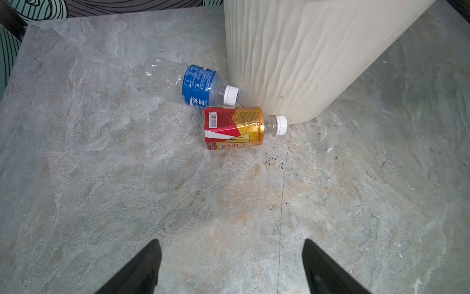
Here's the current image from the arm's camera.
How much is the width of the blue label located at column 198, row 77?
A: 1.1 inches
B: 0.6 inches
C: 1.8 inches
D: 3.0 inches
-> C
Could you estimate how far the white cap located at column 281, row 118 is from the camera?
A: 15.9 inches
B: 10.3 inches
-> B
